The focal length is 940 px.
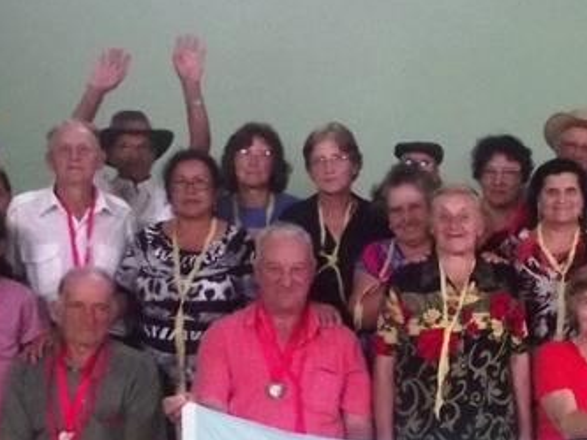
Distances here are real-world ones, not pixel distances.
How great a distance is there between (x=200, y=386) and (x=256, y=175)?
3.40 ft

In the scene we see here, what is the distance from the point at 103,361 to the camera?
283 cm

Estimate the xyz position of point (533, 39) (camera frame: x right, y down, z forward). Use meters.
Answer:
(1.21, -0.91, 4.75)

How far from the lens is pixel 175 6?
502 centimetres

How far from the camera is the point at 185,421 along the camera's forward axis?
7.96 ft

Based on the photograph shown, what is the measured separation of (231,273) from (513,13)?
244cm

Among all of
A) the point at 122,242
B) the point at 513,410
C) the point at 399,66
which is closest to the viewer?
the point at 513,410

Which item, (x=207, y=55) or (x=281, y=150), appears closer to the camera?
(x=281, y=150)

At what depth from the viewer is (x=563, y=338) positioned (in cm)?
281

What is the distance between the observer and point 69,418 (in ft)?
9.15

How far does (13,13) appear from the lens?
204 inches

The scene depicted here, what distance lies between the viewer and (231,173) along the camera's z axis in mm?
3599

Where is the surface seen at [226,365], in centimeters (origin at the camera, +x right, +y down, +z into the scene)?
(-19, 42, 272)

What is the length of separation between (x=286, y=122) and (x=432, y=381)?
8.43ft

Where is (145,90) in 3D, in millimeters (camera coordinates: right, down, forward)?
(-756, -662, 5100)

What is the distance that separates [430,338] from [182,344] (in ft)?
2.72

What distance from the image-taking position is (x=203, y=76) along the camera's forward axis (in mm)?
5008

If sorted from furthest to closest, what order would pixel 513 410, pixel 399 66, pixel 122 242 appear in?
pixel 399 66 > pixel 122 242 > pixel 513 410

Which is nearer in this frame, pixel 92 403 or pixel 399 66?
pixel 92 403

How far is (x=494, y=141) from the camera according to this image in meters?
3.52

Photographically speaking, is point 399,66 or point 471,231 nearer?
point 471,231

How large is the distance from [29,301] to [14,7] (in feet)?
8.22

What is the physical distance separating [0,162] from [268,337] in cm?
298
